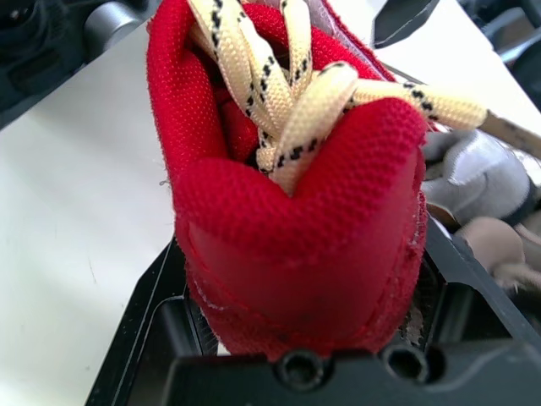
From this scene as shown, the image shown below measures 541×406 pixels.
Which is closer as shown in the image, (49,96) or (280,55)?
(280,55)

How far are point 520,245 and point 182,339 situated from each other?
19.1 cm

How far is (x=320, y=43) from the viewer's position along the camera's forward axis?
2.45 inches

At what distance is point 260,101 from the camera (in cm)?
5.8

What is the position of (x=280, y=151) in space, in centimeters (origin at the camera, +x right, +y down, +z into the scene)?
(0.2, -0.8, 5.6)

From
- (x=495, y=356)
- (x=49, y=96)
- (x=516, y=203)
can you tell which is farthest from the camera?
(x=49, y=96)

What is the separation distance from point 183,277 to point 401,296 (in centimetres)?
4.5

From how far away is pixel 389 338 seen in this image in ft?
0.217

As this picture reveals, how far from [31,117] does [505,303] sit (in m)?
0.340

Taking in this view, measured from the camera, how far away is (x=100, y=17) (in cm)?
33.0

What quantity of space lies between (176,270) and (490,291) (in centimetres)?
6.4

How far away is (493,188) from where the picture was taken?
0.180 metres

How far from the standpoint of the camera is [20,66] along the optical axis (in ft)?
0.991

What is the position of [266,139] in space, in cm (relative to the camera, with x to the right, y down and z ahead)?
(-0.1, -1.1, 6.0)

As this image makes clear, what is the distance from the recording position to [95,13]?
0.327m

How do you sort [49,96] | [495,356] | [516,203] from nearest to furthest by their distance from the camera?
[495,356] → [516,203] → [49,96]

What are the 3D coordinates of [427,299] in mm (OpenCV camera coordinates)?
(33, 20, 69)

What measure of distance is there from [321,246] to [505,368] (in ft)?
0.111

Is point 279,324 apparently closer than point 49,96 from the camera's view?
Yes

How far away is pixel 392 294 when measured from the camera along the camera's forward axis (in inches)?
2.41

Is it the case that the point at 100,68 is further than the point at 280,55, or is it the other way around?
the point at 100,68

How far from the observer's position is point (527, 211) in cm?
19.2

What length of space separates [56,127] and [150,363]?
0.292 m
